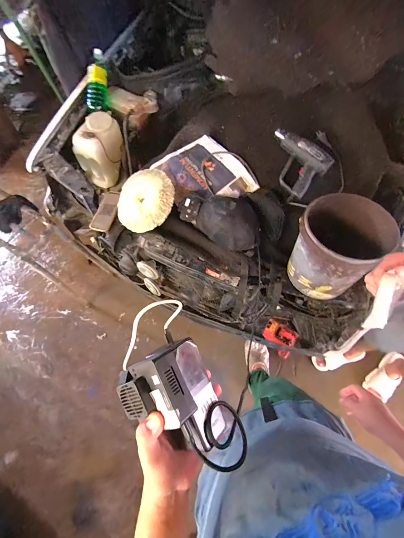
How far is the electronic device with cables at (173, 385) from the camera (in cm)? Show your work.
Edges: (146, 306), (231, 472)
Actual size across the line of sight ≈ 22.9 cm
Size in pixels = √((231 - 146)² + (472 - 306)²) = 186 px
Focal length ≈ 260 px
Depth = focal length × actual size / size in pixels = 260 × 22.9 / 186 = 32.0 cm
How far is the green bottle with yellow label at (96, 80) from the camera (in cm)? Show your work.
Edges: (93, 48), (98, 111)
Actual size across the line of sight ≈ 27.7 cm
Size in pixels = √((98 - 93)² + (111 - 48)²) = 63 px
Depth = focal length × actual size / size in pixels = 260 × 27.7 / 63 = 114.3 cm
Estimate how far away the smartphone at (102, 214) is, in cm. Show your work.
Edges: (116, 192), (97, 231)
Actual size across the line of sight ≈ 16.7 cm
Size in pixels = √((116 - 97)² + (231 - 192)²) = 43 px
Depth = focal length × actual size / size in pixels = 260 × 16.7 / 43 = 101.0 cm
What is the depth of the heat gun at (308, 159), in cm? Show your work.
Edges: (298, 135), (298, 201)
Actual size across the line of sight ≈ 23.5 cm
Size in pixels = 201 - 135 = 66 px
Depth = focal length × actual size / size in pixels = 260 × 23.5 / 66 = 92.6 cm
